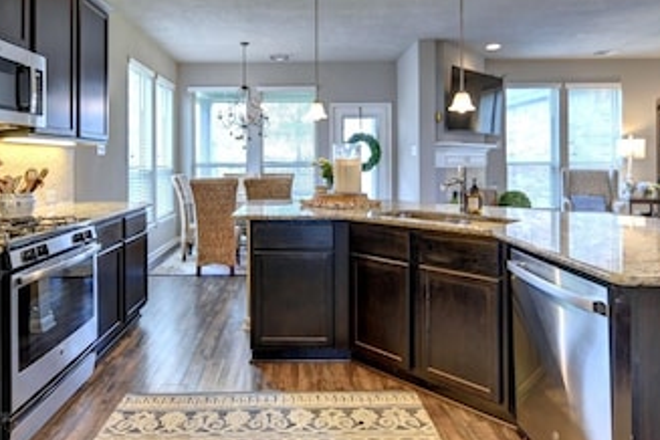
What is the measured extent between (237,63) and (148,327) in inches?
174

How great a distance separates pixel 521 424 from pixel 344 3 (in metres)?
3.52

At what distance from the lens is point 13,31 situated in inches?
89.0

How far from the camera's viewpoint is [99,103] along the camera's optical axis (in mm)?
3357

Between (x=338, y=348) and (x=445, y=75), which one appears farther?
(x=445, y=75)

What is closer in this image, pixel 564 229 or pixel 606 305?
pixel 606 305

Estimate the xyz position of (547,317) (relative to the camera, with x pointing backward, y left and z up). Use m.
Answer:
(-2.05, -0.79, -0.35)

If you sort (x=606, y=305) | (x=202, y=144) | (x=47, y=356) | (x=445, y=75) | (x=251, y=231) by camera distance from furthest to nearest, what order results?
(x=202, y=144)
(x=445, y=75)
(x=251, y=231)
(x=47, y=356)
(x=606, y=305)

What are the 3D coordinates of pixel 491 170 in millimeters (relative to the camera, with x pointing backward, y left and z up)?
(-7627, -2279, 774)

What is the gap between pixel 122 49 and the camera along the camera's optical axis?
4580 mm

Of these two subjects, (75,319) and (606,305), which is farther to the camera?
(75,319)

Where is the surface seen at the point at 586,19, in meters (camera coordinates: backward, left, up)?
(-5.23, -2.54, 2.06)

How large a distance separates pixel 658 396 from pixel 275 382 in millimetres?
1762

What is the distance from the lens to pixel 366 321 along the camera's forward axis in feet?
9.90

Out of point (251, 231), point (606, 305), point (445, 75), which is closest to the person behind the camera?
point (606, 305)

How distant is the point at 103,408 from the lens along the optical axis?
2471 millimetres

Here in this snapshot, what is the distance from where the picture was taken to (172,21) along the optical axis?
187 inches

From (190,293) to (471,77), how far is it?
423 cm

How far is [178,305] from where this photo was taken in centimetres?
419

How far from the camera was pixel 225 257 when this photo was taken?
17.0 feet

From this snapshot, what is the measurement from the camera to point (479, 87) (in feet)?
20.9

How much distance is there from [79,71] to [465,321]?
270 cm

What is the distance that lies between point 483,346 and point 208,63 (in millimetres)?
5764
